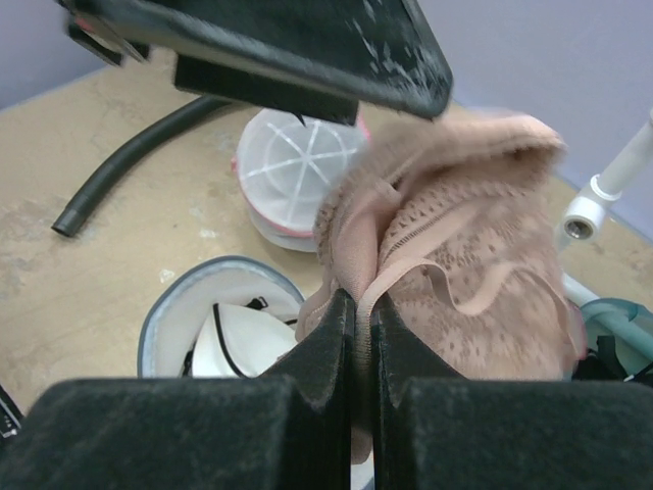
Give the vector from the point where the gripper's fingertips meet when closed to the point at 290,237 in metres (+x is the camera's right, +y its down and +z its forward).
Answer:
(-0.051, -0.026, 0.348)

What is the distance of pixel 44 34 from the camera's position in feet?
2.081

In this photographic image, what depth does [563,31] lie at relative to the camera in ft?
1.860

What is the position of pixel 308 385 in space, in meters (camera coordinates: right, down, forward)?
(-0.003, 0.023, 0.074)

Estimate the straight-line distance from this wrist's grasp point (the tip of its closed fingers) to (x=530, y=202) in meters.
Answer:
0.073

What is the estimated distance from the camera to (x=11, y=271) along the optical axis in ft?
1.676

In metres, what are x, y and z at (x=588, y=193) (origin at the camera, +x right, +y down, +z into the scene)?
(0.266, -0.053, 0.426)

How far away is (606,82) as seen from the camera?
1.843 ft

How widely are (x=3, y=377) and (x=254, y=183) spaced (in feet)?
1.008

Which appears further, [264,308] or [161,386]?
[264,308]

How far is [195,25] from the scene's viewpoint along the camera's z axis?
0.292 ft

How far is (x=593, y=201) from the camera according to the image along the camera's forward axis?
42.4 cm

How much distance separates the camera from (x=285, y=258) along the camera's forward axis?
547 millimetres

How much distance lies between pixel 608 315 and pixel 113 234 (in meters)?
0.574

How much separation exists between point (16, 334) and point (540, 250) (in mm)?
512

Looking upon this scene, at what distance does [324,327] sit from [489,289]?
77mm

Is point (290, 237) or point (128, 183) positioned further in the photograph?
point (128, 183)

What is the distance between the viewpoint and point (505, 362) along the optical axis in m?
0.156

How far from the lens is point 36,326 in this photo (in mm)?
482

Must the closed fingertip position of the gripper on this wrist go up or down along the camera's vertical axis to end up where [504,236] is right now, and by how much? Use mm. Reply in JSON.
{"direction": "up", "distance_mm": 21}

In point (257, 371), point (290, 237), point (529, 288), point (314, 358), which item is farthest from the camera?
point (290, 237)

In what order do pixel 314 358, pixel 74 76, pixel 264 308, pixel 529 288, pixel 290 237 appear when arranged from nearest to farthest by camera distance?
pixel 314 358 < pixel 529 288 < pixel 264 308 < pixel 290 237 < pixel 74 76

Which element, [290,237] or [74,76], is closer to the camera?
[290,237]

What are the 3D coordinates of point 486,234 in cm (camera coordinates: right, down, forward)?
(5.8, -0.4, 15.5)

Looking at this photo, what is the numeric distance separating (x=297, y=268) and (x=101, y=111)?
0.362m

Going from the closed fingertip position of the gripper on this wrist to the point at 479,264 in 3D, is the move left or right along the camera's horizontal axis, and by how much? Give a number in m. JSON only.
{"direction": "right", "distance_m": 0.042}
